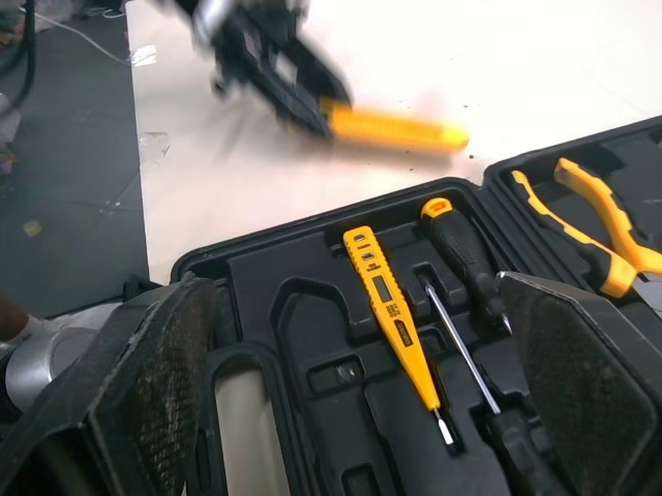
Give the depth of the point at (161, 319) relative to the camera. No need to be exact.
=> It's roughly 7 centimeters from the lens.
Compute the depth of the point at (592, 120) in camera coordinates. No need to be exact.
=> The depth is 31 centimeters.
Quick one: depth of the point at (447, 314)? No need to be exact.
=> 21 centimeters, roughly.
Give the depth of the point at (167, 460) relative to the camera. No need to be exact.
=> That's 7 centimeters.
I wonder if the point at (587, 410) is further away from the camera than the point at (454, 291). True or false?
=> false
Can you estimate how far the point at (167, 460) is from the point at (161, 319)? No need to be exact.
=> approx 2 centimeters
How far does the point at (223, 399) lie from the point of view of this shot? No need to be exact.
=> That's 20 centimeters.
Distance of the point at (223, 399) relative to the point at (592, 120)? No need to be exact.
=> It comes to 32 centimeters.
